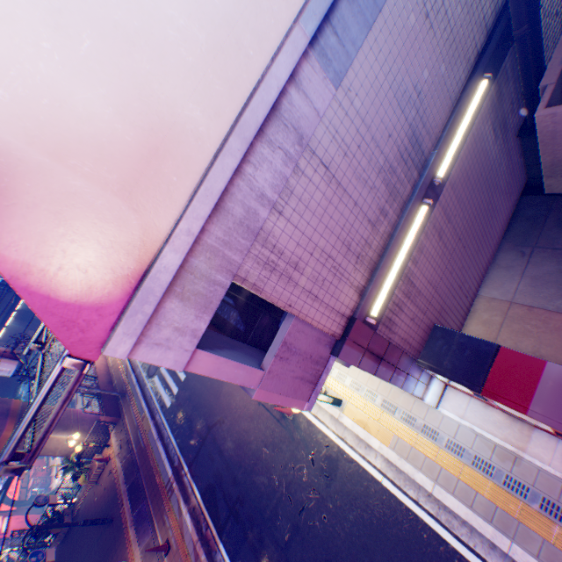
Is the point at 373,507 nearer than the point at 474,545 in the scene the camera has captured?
No

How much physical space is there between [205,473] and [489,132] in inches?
554

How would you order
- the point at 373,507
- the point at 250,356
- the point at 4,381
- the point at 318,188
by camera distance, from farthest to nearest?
the point at 4,381
the point at 373,507
the point at 250,356
the point at 318,188

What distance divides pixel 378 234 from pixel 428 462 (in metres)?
5.66

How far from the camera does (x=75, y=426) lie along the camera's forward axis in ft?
56.4

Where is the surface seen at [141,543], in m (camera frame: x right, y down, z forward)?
(-5.58, 10.54, 11.26)

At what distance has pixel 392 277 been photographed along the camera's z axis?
15.1 ft

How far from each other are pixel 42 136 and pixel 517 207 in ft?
32.2

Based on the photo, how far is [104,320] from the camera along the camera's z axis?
2336 millimetres

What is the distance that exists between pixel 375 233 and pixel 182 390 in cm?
1411

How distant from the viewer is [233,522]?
938 cm

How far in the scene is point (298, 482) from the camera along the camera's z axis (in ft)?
27.9

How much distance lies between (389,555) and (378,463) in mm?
1753

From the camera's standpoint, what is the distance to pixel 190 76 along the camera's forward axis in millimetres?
2326

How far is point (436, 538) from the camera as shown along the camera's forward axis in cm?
596

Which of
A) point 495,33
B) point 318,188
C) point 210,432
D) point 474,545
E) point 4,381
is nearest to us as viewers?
point 318,188

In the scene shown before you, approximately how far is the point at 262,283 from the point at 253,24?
2438 millimetres

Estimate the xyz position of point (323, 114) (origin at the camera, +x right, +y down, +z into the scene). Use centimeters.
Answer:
(48, -189, 319)

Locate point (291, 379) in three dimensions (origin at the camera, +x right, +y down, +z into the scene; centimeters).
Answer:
(14, 137, 389)

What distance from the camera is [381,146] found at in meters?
3.91

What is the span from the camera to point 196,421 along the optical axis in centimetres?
1298

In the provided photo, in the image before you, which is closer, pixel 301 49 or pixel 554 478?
pixel 301 49

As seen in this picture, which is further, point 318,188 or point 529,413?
point 529,413
